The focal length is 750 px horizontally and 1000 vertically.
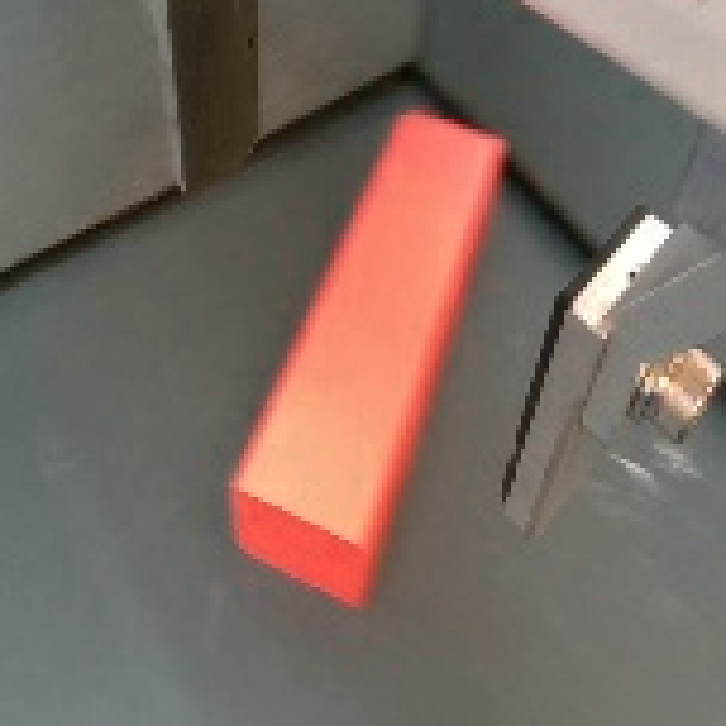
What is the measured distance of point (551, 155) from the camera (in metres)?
0.310

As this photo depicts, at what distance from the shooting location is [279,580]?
221mm

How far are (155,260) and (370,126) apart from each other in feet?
0.355

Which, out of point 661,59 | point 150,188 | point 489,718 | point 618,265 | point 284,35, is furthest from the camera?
point 284,35

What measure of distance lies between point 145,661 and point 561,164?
21.1 centimetres

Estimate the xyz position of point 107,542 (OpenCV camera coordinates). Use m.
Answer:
(-0.079, 0.042, 0.225)

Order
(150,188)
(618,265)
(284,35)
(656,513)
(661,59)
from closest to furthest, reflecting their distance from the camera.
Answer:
(661,59) → (618,265) → (656,513) → (150,188) → (284,35)

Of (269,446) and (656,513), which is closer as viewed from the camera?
(269,446)

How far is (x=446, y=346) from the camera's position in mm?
273

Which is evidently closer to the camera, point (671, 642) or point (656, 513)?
point (671, 642)

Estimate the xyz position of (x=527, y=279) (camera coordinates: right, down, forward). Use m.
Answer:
(0.062, -0.023, 0.294)

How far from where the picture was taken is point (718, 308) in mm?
98

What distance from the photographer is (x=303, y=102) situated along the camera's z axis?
12.90 inches

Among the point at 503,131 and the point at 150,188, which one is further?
the point at 503,131

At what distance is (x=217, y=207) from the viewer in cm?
30.8

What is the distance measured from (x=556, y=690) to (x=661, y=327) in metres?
0.129

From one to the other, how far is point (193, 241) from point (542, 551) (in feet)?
0.525

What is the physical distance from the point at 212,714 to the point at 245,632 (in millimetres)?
20

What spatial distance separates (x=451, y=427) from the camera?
0.255 m

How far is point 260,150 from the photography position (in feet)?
1.075

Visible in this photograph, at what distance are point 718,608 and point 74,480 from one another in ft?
0.661

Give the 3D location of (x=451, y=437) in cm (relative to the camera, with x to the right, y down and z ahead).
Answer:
(2.9, 1.9, 25.3)

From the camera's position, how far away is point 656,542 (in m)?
0.235
